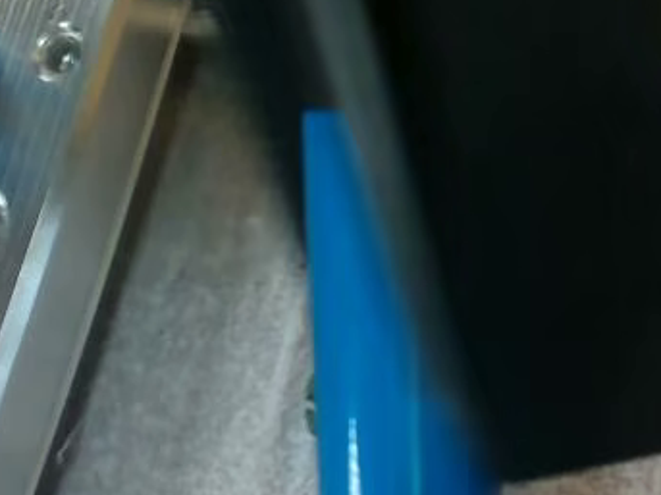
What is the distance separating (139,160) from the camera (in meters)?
0.388

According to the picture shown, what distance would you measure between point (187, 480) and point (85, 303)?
0.213ft

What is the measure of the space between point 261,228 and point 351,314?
30.3 cm

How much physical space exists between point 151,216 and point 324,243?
1.059 ft

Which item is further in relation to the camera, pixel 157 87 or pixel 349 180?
pixel 157 87

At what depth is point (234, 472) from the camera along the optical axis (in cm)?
36.9

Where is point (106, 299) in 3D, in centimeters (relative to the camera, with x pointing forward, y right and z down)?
(40.2, -7.6, 1.8)

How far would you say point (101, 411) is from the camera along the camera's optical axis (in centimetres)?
39.2

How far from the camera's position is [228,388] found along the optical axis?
0.377 metres

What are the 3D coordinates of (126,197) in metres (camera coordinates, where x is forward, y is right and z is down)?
(0.384, -0.066, -0.016)

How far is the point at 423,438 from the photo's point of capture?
3.41 inches

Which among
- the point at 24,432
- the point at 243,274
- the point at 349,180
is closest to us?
the point at 349,180

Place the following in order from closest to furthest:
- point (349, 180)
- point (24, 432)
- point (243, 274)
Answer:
point (349, 180) < point (24, 432) < point (243, 274)

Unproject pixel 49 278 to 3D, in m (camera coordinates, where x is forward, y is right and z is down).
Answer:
(0.357, -0.085, 0.009)

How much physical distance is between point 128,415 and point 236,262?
0.201 feet

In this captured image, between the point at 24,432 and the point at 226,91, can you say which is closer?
the point at 24,432

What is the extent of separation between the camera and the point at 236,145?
40.0cm

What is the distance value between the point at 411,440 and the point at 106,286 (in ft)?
1.075

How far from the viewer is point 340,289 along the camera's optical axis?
0.087 metres

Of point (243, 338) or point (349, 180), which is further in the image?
point (243, 338)

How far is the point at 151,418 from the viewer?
38.4cm

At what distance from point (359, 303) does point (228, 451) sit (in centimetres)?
29.4

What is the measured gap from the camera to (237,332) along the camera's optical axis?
0.381 metres
